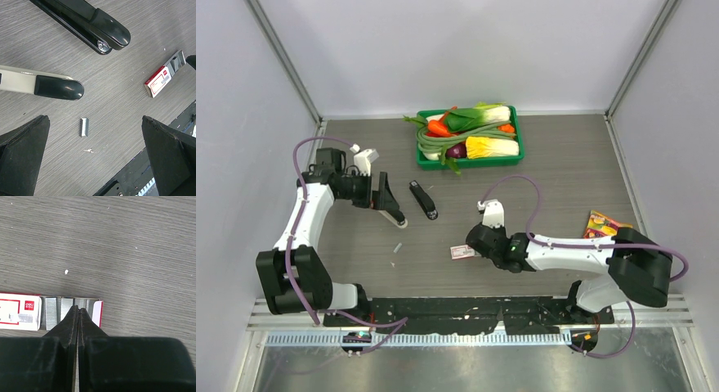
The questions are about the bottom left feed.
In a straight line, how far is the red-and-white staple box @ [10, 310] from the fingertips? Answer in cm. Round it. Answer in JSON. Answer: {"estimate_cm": 8}
